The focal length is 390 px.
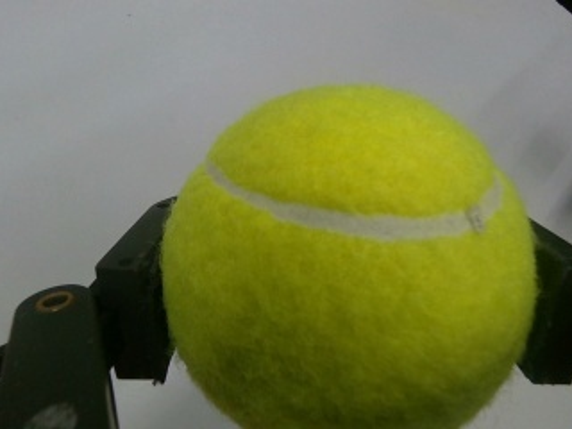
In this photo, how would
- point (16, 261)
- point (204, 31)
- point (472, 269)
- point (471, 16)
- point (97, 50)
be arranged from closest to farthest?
point (472, 269) < point (16, 261) < point (97, 50) < point (204, 31) < point (471, 16)

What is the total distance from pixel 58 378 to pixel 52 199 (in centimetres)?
18.0

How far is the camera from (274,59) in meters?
0.275

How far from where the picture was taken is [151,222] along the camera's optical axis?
8.8 centimetres

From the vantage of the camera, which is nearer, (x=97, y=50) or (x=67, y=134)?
(x=67, y=134)

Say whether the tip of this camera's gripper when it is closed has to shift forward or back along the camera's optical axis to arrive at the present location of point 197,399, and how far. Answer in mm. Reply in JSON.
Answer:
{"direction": "forward", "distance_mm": 72}

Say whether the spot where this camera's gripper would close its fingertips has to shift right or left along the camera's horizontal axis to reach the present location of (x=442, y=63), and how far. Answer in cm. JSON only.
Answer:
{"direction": "right", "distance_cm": 11.9}

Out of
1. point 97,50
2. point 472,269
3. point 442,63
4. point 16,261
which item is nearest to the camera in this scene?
point 472,269

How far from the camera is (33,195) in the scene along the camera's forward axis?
202 millimetres

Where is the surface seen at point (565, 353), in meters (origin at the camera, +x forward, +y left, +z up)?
(0.076, -0.055, -0.027)

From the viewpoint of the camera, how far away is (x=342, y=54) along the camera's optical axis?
0.293 m

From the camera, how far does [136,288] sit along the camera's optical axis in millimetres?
71

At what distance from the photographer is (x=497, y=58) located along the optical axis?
338mm

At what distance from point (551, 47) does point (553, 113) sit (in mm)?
81

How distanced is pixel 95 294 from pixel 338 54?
10.61 inches

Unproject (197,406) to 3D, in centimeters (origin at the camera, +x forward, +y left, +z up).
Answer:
(18.5, 4.2, -9.2)

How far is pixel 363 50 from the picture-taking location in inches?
11.81

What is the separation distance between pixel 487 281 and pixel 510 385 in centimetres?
23.3

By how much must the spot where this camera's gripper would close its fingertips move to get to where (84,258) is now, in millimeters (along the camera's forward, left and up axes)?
(83, 112, -15)

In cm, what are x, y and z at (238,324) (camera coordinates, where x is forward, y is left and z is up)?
(4.7, 0.6, -1.3)

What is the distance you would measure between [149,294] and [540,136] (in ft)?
1.135

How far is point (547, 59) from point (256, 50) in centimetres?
27.6

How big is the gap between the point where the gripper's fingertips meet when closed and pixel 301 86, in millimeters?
186

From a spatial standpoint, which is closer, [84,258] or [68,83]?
[84,258]

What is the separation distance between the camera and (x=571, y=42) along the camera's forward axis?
37.3cm

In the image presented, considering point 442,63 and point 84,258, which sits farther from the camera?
point 442,63

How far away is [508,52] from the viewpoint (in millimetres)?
344
